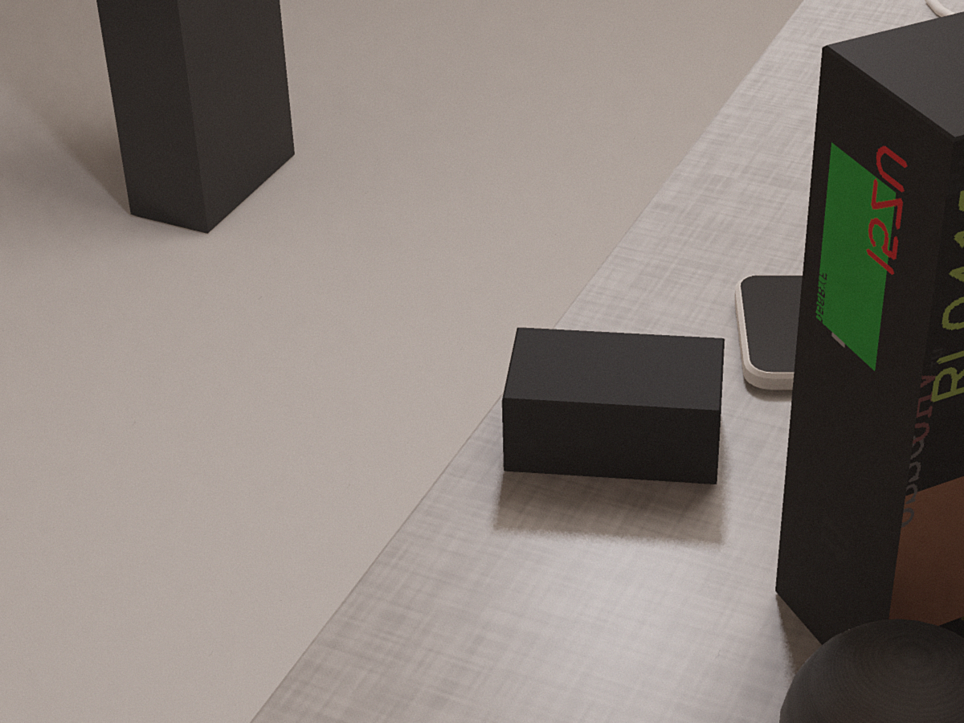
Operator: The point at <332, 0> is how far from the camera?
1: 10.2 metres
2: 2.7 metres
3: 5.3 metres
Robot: 2
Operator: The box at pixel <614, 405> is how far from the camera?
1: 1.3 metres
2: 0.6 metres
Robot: 2
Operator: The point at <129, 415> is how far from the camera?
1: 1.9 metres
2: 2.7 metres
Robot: 1
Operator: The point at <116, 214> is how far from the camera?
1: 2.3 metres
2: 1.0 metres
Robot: 1
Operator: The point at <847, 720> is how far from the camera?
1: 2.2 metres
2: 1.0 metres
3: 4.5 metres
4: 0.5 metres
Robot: 4
